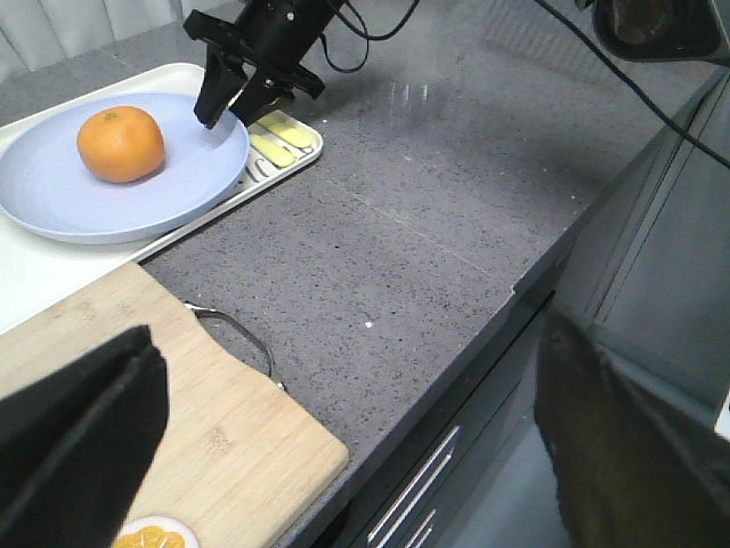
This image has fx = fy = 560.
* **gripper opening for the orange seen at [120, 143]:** 72mm
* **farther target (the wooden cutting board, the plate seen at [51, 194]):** the plate
